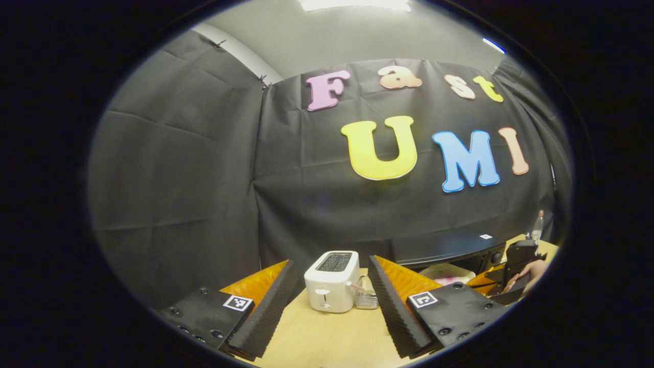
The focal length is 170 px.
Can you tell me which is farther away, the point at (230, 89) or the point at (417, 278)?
the point at (230, 89)

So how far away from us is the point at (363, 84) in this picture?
approx. 81.6 cm

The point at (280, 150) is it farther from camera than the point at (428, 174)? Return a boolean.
true

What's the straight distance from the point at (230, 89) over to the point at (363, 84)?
approx. 83.4 cm

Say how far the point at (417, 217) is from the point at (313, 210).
approx. 47.9 cm

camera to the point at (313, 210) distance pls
approx. 76.0 cm

